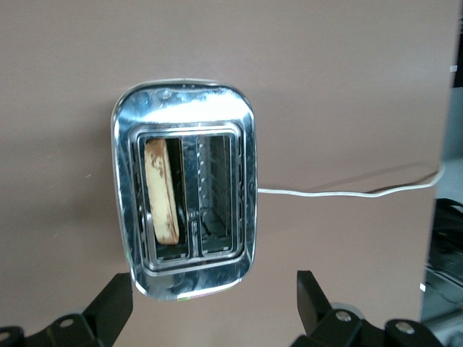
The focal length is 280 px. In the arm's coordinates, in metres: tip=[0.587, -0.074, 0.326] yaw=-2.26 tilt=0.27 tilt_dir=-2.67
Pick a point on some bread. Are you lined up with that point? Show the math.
Bread: pixel (160, 189)
Where the gripper would land: (187, 200)
Gap right in the picture ≈ -0.028 m
Gap up in the picture ≈ 0.016 m
Picture right, in the arm's axes = (cos(yaw), sin(yaw)) = (cos(-2.26), sin(-2.26)) = (-0.636, -0.772)
Picture up, in the arm's axes = (-sin(yaw), cos(yaw)) = (0.772, -0.636)
Move = gap right * picture right + gap up * picture up = -0.028 * (-0.636, -0.772) + 0.016 * (0.772, -0.636) = (0.030, 0.011) m
New position = tip + move = (0.587, -0.074) + (0.030, 0.011) = (0.617, -0.063) m
Distance to move = sqrt(0.030^2 + 0.011^2) = 0.032 m
Lined up (within 0.02 m)? 0.032 >= 0.02, so no
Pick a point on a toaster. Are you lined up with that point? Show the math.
Toaster: pixel (184, 275)
Where the gripper would land: (187, 200)
Gap right in the picture ≈ -0.009 m
Gap up in the picture ≈ -0.089 m
Picture right, in the arm's axes = (cos(yaw), sin(yaw)) = (cos(-2.26), sin(-2.26)) = (-0.636, -0.772)
Picture up, in the arm's axes = (-sin(yaw), cos(yaw)) = (0.772, -0.636)
Move = gap right * picture right + gap up * picture up = -0.009 * (-0.636, -0.772) + (-0.089) * (0.772, -0.636) = (-0.063, 0.064) m
New position = tip + move = (0.587, -0.074) + (-0.063, 0.064) = (0.524, -0.010) m
Distance to move = sqrt((-0.063)^2 + 0.064^2) = 0.090 m
Lined up (within 0.02 m)? 0.090 >= 0.02, so no
